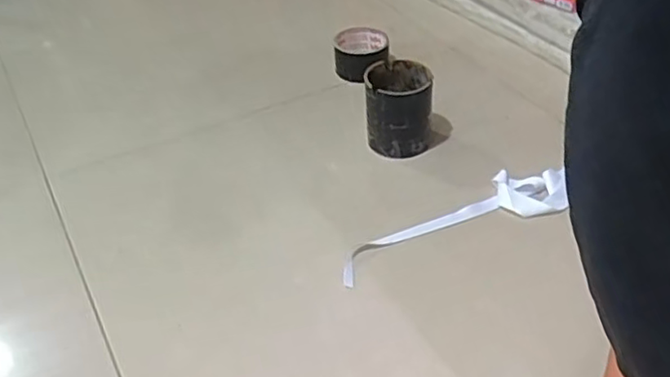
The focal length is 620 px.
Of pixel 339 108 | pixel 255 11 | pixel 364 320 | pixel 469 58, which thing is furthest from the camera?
pixel 255 11

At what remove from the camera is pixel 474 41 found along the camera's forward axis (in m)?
1.01

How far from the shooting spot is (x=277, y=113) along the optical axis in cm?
86.2

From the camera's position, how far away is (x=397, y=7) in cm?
110.7

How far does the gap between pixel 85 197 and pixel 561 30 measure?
68.6 centimetres

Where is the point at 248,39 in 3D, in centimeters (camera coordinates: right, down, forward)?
(-13.4, -24.1, 104.1)

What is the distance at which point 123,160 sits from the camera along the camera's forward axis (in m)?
0.78

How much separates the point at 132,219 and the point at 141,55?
1.501ft

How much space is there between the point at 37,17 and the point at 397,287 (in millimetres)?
831

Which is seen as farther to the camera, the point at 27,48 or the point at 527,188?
the point at 27,48

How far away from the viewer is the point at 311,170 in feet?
2.53

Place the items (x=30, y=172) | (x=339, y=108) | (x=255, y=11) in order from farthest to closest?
(x=255, y=11)
(x=339, y=108)
(x=30, y=172)

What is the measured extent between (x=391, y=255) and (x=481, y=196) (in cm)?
15.4

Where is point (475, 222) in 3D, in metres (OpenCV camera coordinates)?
(0.159, 0.038, 0.676)

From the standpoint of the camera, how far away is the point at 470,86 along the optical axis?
900 mm

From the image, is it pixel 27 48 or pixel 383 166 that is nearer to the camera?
pixel 383 166

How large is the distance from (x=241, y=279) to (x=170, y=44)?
23.32 inches

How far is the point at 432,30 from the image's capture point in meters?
1.05

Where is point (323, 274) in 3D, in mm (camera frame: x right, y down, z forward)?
(-9, 88, 637)

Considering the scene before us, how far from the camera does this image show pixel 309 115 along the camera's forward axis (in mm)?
861

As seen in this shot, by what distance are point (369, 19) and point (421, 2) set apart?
0.11 meters

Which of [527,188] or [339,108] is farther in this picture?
[339,108]

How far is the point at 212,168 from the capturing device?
767mm
